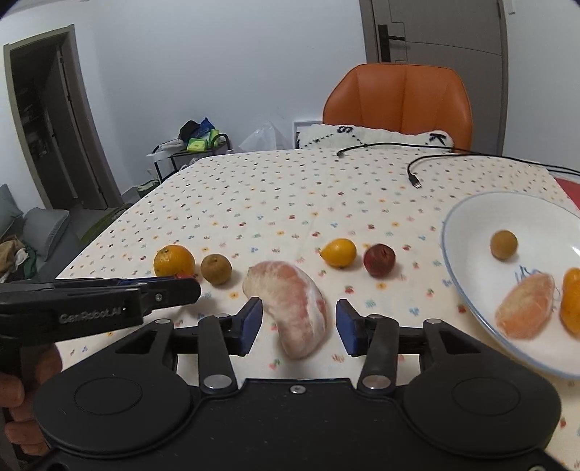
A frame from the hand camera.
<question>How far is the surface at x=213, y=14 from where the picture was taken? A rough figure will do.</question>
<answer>It's roughly 1.3 m from the lens.</answer>
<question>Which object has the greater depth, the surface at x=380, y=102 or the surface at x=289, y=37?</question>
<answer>The surface at x=289, y=37 sits farther back.</answer>
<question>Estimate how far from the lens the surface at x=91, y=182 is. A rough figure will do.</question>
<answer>Depth: 2.2 m.</answer>
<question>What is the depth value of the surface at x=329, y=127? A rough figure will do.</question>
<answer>About 0.8 m from the camera.</answer>
